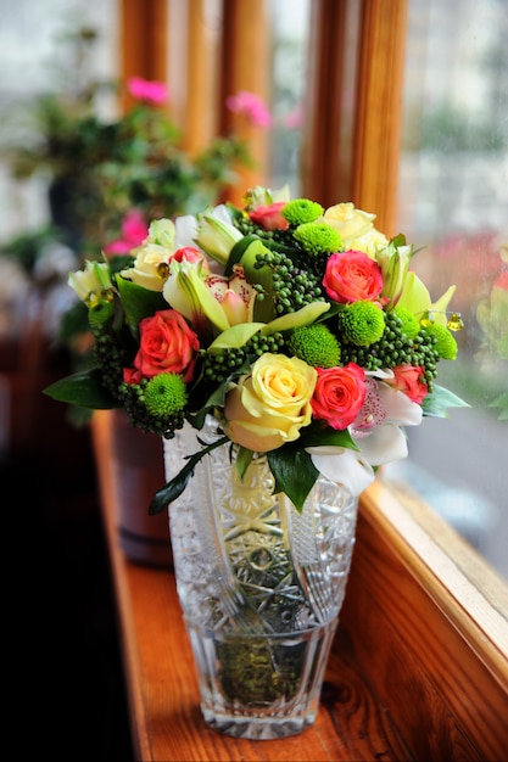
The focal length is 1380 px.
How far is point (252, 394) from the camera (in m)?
0.95
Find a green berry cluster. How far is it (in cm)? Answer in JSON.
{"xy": [396, 349], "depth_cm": 97.1}
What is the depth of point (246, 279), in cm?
99.3
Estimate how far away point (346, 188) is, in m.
1.37
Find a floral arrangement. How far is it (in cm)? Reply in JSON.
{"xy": [268, 340], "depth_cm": 96.7}
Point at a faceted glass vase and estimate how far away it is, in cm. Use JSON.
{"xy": [257, 588], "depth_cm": 107.4}
